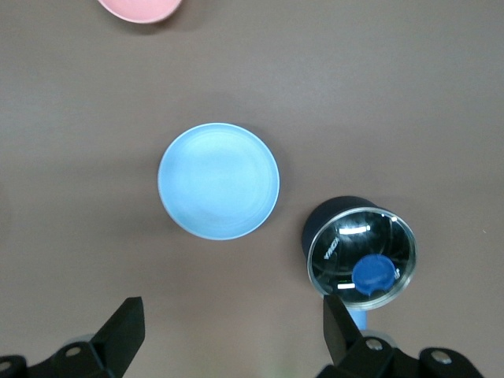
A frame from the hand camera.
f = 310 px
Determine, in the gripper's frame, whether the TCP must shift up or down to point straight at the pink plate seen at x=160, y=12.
up

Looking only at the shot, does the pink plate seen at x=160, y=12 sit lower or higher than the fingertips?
higher

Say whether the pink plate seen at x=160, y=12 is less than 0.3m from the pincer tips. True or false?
false

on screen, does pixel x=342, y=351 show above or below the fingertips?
below

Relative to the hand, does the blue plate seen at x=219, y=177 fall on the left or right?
left

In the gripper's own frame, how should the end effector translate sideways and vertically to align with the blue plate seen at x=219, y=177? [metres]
left: 0.045m, then up: 0.040m

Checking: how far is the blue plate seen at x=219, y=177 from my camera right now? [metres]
0.519m

